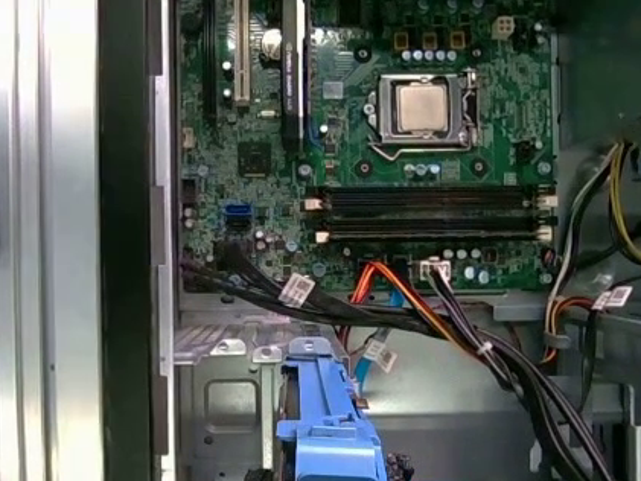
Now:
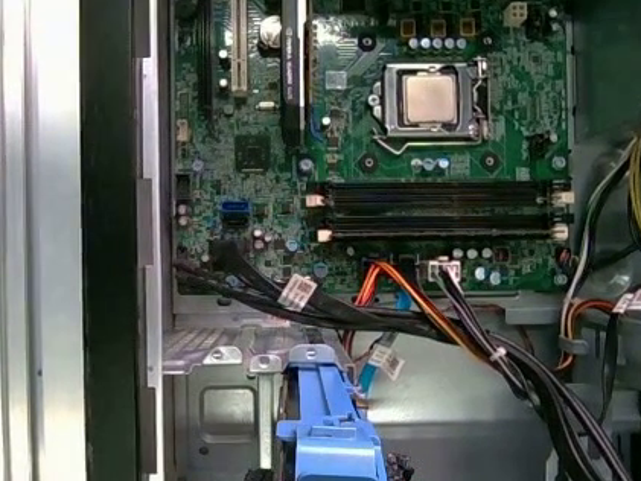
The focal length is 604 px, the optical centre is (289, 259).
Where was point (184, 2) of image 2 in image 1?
[190, 16]
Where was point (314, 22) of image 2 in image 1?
[312, 36]
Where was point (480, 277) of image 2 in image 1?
[469, 276]
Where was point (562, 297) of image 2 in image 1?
[547, 295]
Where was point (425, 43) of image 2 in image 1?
[417, 55]
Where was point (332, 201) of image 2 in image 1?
[330, 205]
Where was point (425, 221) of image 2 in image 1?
[417, 223]
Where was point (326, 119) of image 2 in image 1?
[324, 127]
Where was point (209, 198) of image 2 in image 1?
[213, 201]
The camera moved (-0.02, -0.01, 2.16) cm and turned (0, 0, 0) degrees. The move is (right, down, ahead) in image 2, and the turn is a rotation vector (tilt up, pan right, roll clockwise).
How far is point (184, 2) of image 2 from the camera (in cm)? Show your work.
Match in image 1: (190, 16)
Lens distortion: small
Without the rotation = (190, 16) rotated by (0, 0, 0) degrees = (190, 16)
Parallax in y = 16 - 2 = 14 px
Pixels from centre = 16 - 259 = -243 px
Depth = (focal length * move down - pixels from centre * move ahead) / parallax = (604 * (-0.01) - (-243) * 2.16) / 14 = (-6.04 - (-524.88)) / 14 = 518.84 / 14 = 37.1 cm
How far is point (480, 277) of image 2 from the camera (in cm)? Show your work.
Match in image 1: (469, 276)
Lens distortion: small
Without the rotation = (469, 276) rotated by (0, 0, 0) degrees = (469, 276)
Parallax in x = 469 - 480 = -11 px
Pixels from centre = 469 - 289 = 180 px
Depth = (focal length * move right - pixels from centre * move ahead) / parallax = (604 * (-0.02) - 180 * 2.16) / (-11) = (-12.08 - 388.8) / (-11) = -400.88 / (-11) = 36.4 cm
